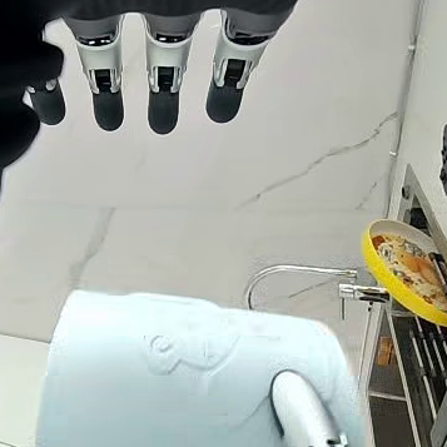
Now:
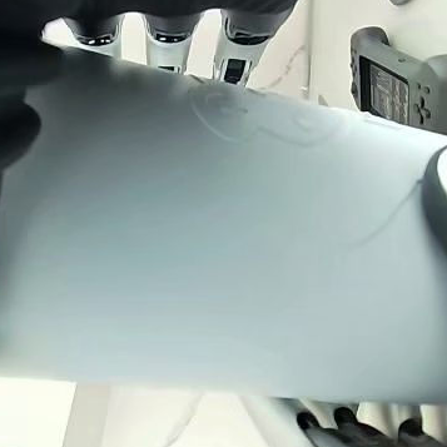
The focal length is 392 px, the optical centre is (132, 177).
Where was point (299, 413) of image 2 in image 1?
out of view
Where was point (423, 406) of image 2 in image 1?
out of view
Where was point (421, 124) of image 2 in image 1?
out of view
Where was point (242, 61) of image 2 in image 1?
on the gripper
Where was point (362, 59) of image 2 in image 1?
out of view
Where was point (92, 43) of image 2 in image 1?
on the gripper
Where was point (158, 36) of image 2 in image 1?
on the gripper
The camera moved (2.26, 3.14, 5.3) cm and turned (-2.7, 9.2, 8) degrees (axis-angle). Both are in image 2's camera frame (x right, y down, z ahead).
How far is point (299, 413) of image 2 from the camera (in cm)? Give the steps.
Match in image 1: out of view, so can't triangulate
Depth by eye ~ 12.1 cm
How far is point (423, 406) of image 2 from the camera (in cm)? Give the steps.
Match in image 1: out of view, so can't triangulate
Depth by eye ~ 11.2 cm
